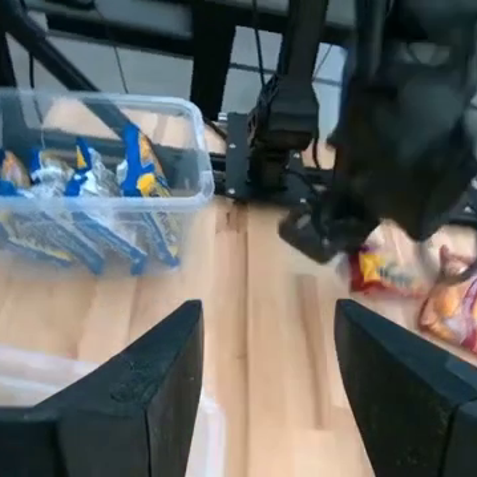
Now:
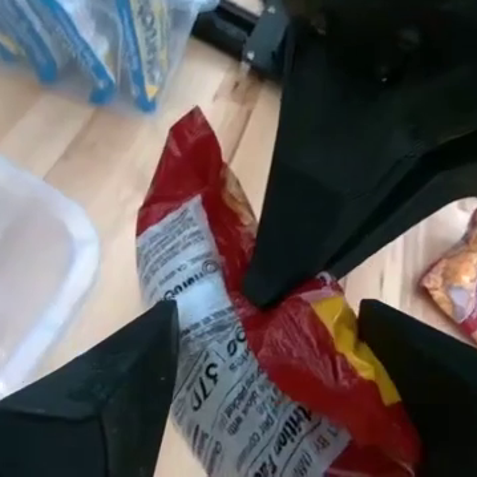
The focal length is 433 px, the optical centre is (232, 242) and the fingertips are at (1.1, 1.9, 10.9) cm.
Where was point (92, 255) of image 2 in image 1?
[220, 430]
